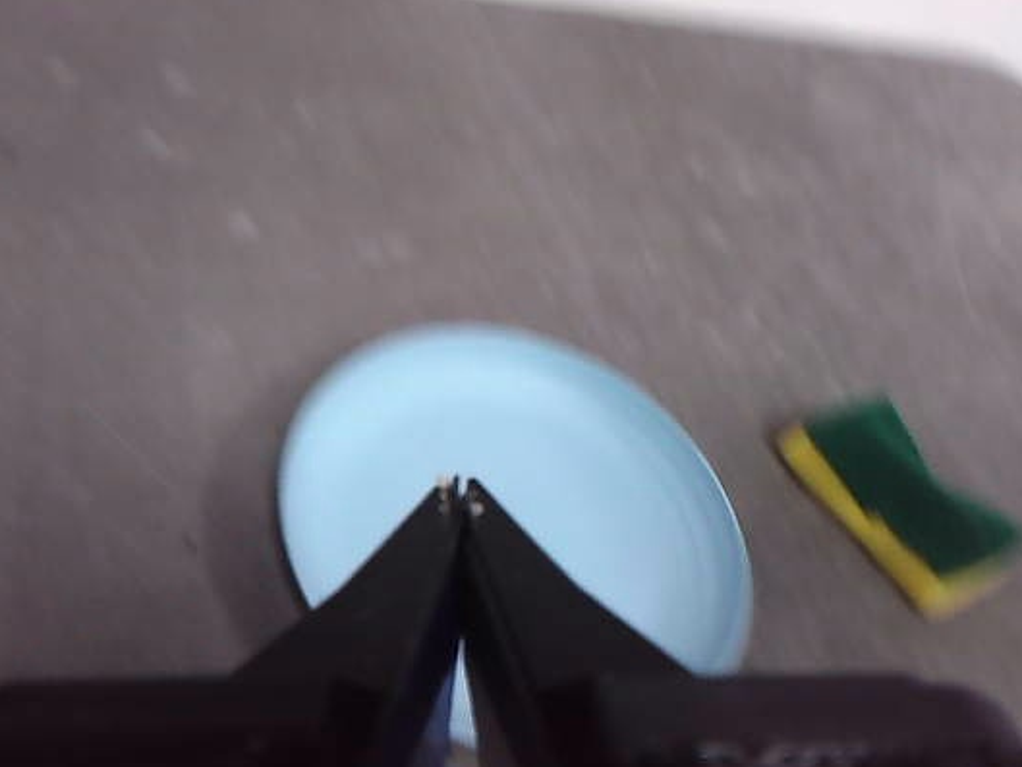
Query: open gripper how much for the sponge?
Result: 0.053 m
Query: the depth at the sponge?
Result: 0.433 m
